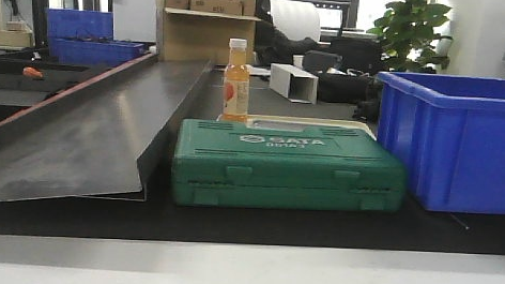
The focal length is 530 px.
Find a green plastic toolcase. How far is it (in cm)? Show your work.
Location: (228, 164)
Edge pixels: (173, 161), (403, 170)
Size in pixels = sqrt((403 - 173)^2 + (170 - 161)^2) = 230 px
True size: about 33.2 cm
Distance = focal length * true size / size in pixels = 530 * 33.2 / 230 = 76.5 cm
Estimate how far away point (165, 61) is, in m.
2.55
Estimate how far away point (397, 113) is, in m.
0.93
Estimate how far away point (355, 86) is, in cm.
180.0
